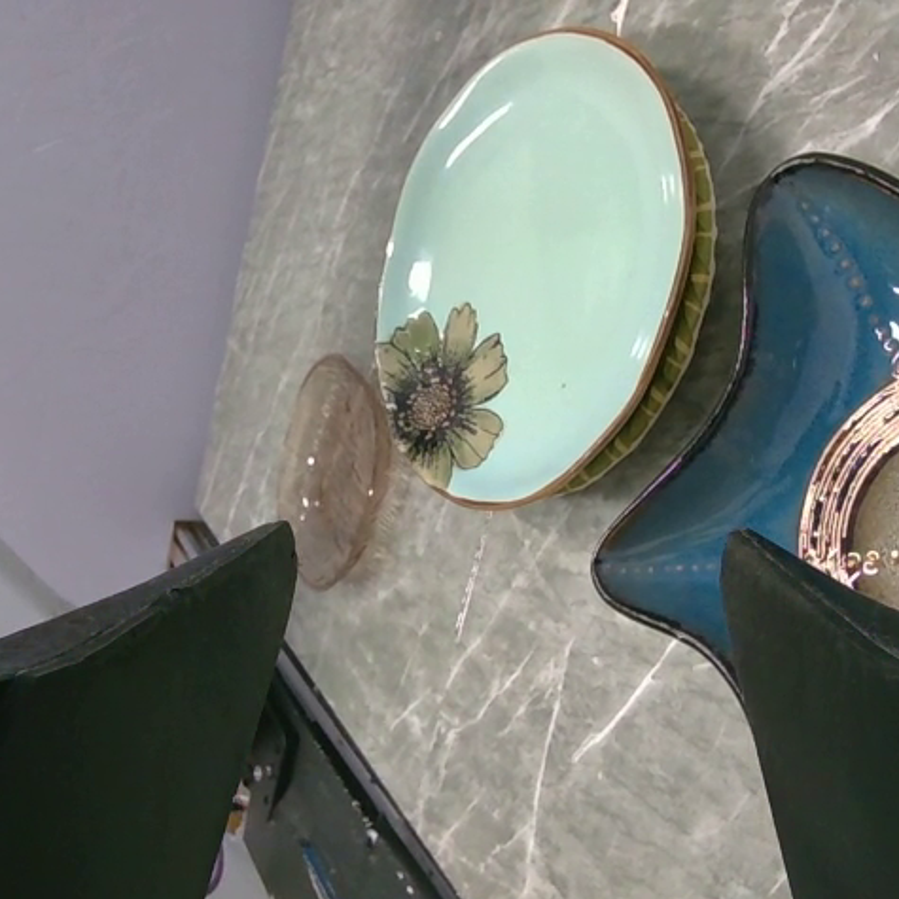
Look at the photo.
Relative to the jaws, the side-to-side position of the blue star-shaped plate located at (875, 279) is 10 cm to the right.
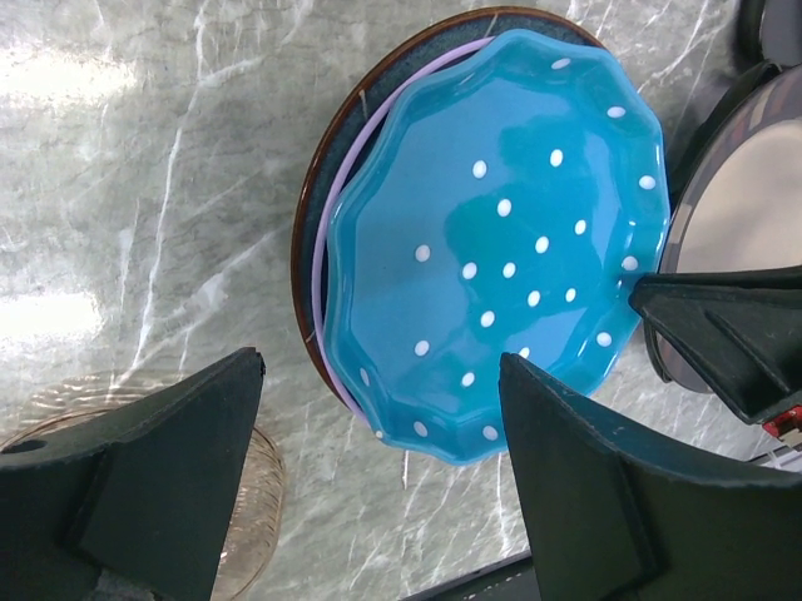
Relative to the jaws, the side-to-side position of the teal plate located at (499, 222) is 5 cm to the right.
